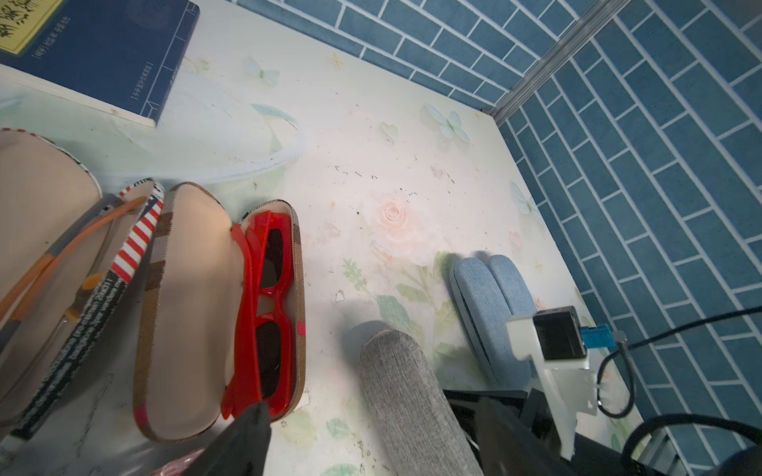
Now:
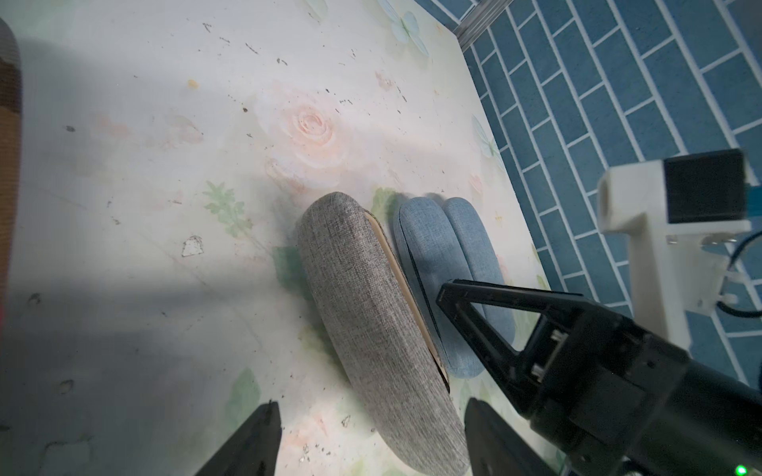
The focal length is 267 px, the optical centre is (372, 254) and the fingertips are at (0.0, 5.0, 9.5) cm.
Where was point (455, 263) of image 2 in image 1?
[497, 306]
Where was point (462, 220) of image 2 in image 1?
[502, 273]
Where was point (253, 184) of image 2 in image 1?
[365, 258]
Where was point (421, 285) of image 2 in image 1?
[471, 319]
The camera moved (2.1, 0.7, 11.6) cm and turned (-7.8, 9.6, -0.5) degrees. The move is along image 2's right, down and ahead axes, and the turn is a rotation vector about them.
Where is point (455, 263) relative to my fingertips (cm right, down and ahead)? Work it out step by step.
Same point in image 1: (497, 306)
Lens distortion: small, but non-square pixels can throw off triangulation
Estimated depth ~ 24.3 cm
Right of the camera = (x - centre x) * depth / focal length = (455 - 372) * 24.3 / 267 = 7.6 cm
Down from the camera = (y - centre y) * depth / focal length = (263 - 254) * 24.3 / 267 = 0.8 cm
From the fingertips = (right, down, depth) - fingertips = (7.6, 0.8, 24.3) - (0.0, 5.0, 9.5) = (7.6, -4.2, 14.8) cm
Between the fingers? no
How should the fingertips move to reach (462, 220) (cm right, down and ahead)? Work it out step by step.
Same point in image 1: (502, 273)
Lens distortion: small, but non-square pixels can throw off triangulation
Estimated depth ~ 27.5 cm
Right of the camera ~ 9.3 cm
Down from the camera ~ -3.3 cm
From the fingertips = (right, down, depth) - fingertips = (9.3, -3.3, 27.5) - (0.0, 5.0, 9.5) = (9.3, -8.3, 18.0) cm
Between the fingers? no
